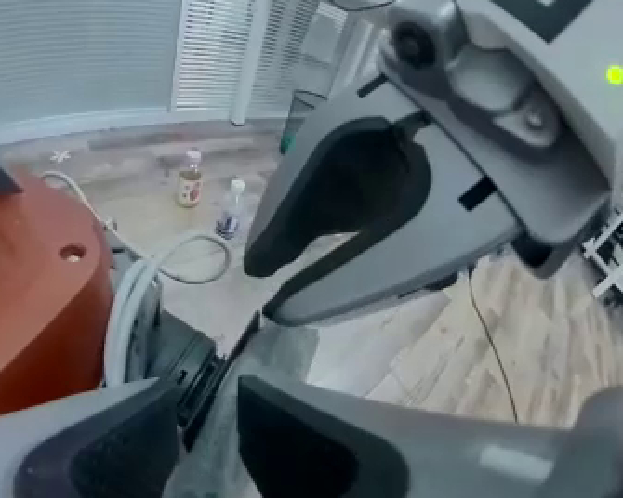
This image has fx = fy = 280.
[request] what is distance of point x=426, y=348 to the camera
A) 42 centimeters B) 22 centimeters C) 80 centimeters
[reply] C
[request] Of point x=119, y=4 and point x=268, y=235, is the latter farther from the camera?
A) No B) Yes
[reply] A
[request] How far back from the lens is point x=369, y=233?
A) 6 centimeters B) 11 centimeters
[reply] B
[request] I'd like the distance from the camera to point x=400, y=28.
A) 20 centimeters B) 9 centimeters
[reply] B
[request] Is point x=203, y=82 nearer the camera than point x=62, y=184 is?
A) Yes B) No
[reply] B
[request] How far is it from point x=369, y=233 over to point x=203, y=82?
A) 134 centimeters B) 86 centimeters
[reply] A
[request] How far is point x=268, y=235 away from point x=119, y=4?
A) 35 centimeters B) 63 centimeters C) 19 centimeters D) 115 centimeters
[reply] D
